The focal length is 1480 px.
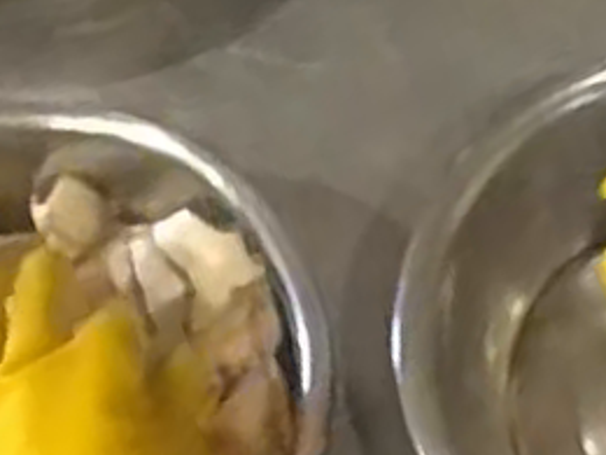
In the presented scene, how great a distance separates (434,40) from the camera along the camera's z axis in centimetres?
72.0

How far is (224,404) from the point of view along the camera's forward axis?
60.5 cm

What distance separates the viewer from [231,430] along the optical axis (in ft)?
1.97

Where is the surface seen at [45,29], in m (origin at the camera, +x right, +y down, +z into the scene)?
(-0.118, -0.092, 0.722)

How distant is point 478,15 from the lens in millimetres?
724

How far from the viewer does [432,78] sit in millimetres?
709

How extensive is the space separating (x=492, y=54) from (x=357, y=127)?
3.00 inches

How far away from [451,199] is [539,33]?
0.18 metres

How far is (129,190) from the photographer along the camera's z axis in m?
0.65

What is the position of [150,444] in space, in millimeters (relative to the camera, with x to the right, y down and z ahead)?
(-48, 69, 483)

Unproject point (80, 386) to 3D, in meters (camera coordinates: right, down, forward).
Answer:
(-0.069, 0.050, 0.478)

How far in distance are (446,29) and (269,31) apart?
3.38 inches

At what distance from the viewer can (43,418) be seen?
1.565ft

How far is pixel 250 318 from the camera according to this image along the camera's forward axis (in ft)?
1.93

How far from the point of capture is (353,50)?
2.372 ft
